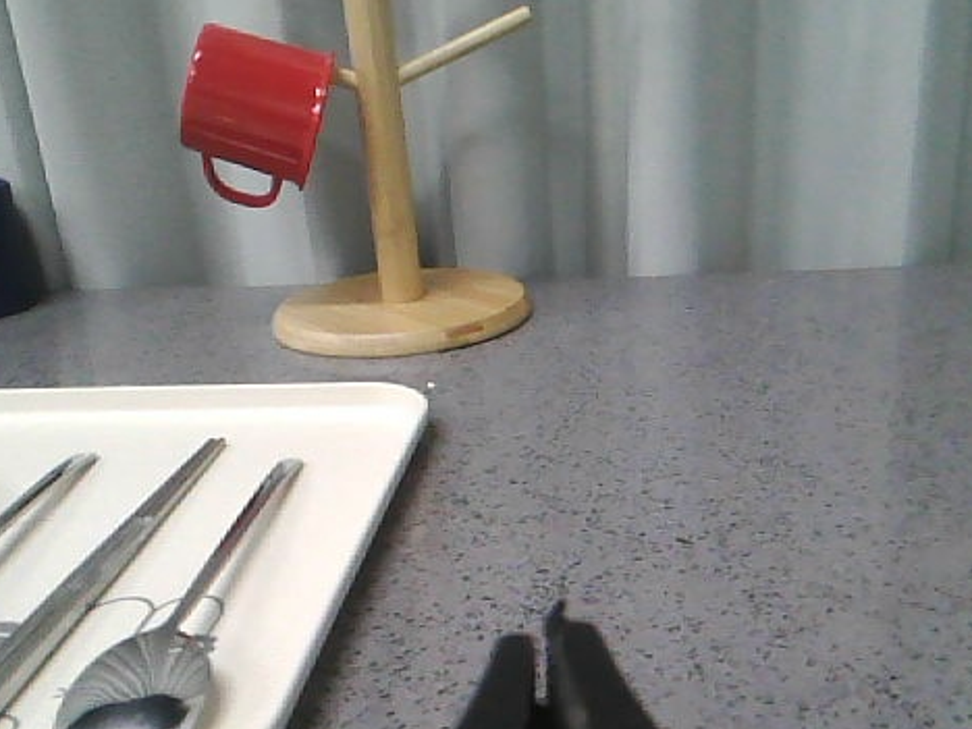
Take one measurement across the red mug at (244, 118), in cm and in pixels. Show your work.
Actual span ≈ 6.7 cm
Edges: (182, 102), (317, 137)
Span in the image = √((317 - 182)² + (137 - 102)²) = 139 px
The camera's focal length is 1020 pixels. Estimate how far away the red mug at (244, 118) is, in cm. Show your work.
Distance from the camera = focal length × actual span / span in the image = 1020 × 6.7 / 139 = 49.2 cm
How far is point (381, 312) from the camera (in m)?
0.575
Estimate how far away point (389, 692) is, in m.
0.277
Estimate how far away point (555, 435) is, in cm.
43.2
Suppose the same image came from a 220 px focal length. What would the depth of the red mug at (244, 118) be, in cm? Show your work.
Distance from the camera = focal length × actual span / span in the image = 220 × 6.7 / 139 = 10.6 cm
